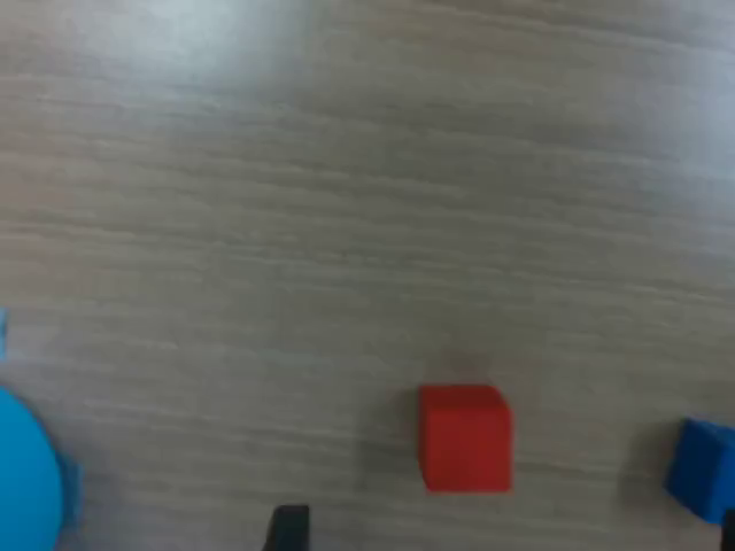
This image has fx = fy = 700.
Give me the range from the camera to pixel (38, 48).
Approximately 0.214 metres.

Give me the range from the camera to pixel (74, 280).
Approximately 0.222 metres.

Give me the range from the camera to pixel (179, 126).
Approximately 0.219 metres.

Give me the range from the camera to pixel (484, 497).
Approximately 0.238 metres.

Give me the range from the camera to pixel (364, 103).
Approximately 0.221 metres.

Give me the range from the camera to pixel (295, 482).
Approximately 0.233 metres.

